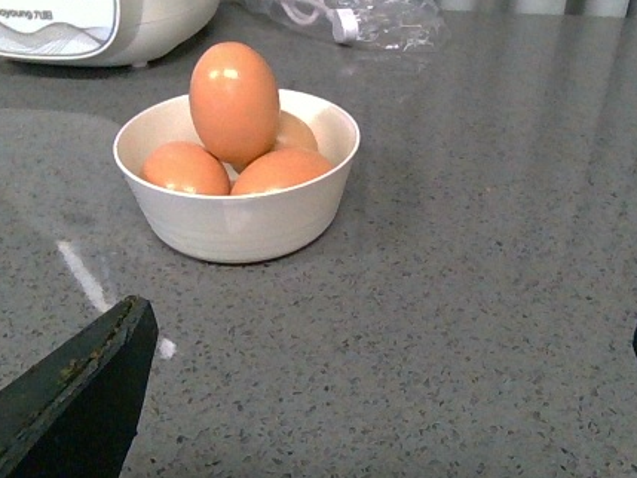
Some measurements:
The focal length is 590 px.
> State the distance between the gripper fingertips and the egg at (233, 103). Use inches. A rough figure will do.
7 inches
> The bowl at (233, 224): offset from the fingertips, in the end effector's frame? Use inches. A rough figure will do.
2 inches left, 3 inches down and 5 inches forward
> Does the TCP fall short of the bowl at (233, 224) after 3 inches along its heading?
yes
